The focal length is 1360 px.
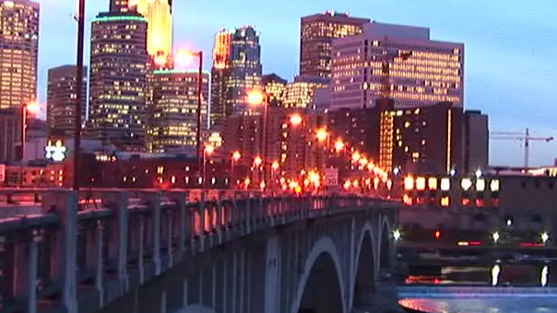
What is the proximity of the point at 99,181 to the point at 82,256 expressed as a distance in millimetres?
63548

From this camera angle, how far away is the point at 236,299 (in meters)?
27.3

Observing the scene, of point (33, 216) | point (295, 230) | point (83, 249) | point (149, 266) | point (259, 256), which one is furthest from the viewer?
point (295, 230)

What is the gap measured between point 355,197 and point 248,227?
38507mm

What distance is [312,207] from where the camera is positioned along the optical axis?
41.8 m

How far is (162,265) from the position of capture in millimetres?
16828

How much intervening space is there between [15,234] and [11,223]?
0.56m

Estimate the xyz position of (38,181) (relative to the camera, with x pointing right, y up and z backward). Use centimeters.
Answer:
(-913, -97, -5189)

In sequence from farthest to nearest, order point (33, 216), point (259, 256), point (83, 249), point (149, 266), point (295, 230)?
point (295, 230) → point (259, 256) → point (149, 266) → point (83, 249) → point (33, 216)

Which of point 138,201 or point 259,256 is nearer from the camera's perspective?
point 138,201

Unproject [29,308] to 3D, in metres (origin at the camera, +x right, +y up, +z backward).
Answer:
(-1.87, -1.15, -10.25)

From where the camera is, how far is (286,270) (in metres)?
36.7

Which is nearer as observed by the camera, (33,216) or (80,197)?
(33,216)

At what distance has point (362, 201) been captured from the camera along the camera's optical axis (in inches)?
2859

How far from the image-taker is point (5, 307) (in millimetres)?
9991

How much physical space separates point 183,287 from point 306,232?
72.3 ft

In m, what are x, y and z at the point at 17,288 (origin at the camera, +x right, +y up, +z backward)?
(-1.97, -1.00, -10.27)

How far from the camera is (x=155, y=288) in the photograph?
17719 mm

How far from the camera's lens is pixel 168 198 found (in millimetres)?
19513

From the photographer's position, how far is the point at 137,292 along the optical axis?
16535 millimetres

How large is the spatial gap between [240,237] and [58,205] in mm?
14008

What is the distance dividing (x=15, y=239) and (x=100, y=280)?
9.59 feet

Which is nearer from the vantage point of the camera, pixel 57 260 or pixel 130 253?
pixel 57 260
